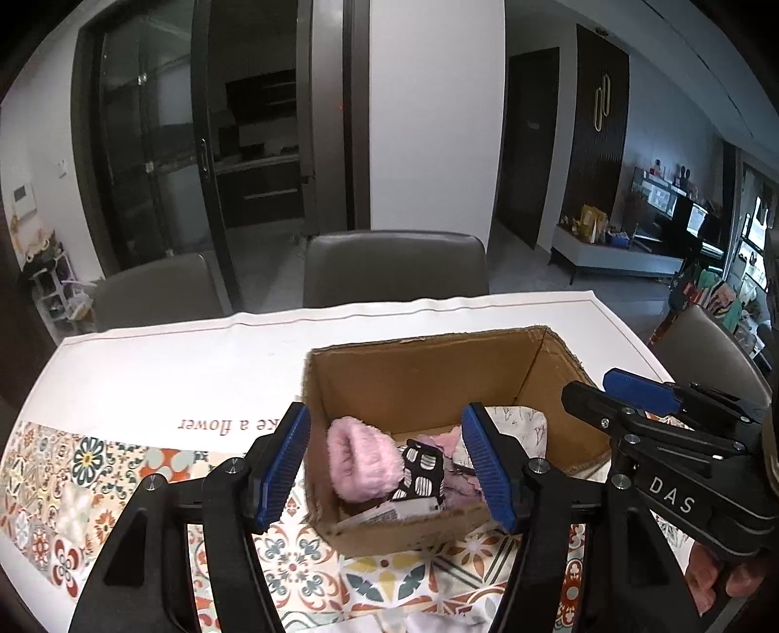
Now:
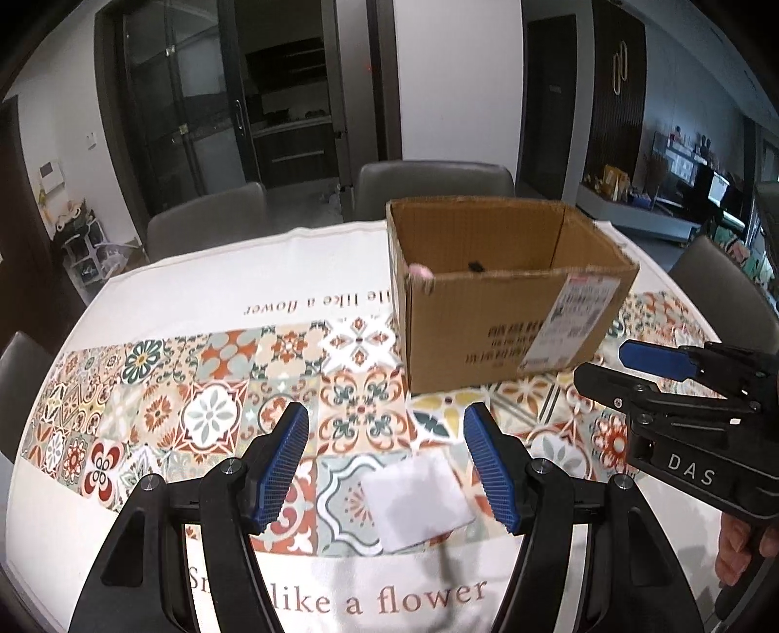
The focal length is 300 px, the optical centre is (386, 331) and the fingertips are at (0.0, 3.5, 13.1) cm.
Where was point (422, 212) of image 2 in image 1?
[355, 359]
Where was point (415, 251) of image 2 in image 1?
[343, 403]
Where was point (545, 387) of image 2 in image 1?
[496, 543]
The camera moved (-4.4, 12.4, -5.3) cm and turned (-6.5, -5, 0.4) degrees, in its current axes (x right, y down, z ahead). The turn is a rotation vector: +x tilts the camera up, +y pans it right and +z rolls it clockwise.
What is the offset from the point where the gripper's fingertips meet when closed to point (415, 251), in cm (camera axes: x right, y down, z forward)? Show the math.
Same point in image 1: (343, 403)
Lens distortion: small
Without the rotation = (343, 403) rotated by (6.5, 5, -0.4) degrees = (370, 368)
Disparity in y = 368 - 251 = 117 px
Pixels from centre = 368 - 331 = 37 px
Depth = (focal length * move down - pixels from centre * move ahead) / disparity = (300 * 12.4 - 37 * (-5.3)) / 117 = (3720 - (-196.1)) / 117 = 3916.1 / 117 = 33.5 cm
Right of the camera: about 3.3 cm
Down from the camera: about -9.2 cm
From the fingertips = (right, down, depth) - fingertips = (3.3, -9.2, 33.5) - (0.0, 3.5, 13.1) = (3.3, -12.7, 20.4) cm
Between the fingers? no
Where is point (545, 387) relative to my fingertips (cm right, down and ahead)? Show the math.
Same point in image 1: (496, 543)
Lens distortion: too large to triangulate
Depth: about 29.9 cm
Right of the camera: about 17.9 cm
Down from the camera: about 6.3 cm
From the fingertips = (right, down, depth) - fingertips = (17.9, 6.3, 29.9) - (0.0, 3.5, 13.1) = (17.9, 2.8, 16.8) cm
Between the fingers? no
